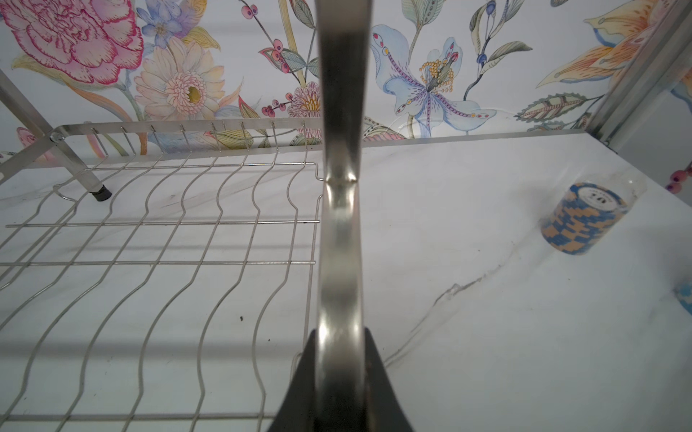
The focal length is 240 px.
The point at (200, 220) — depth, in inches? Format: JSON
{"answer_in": 10.5}
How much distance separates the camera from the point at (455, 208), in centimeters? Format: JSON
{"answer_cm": 27.7}
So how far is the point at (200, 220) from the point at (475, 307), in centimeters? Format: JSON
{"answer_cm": 28.2}
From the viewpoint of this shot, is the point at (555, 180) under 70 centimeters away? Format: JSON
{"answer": true}
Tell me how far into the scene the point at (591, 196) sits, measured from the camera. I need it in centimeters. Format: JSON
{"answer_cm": 21.1}
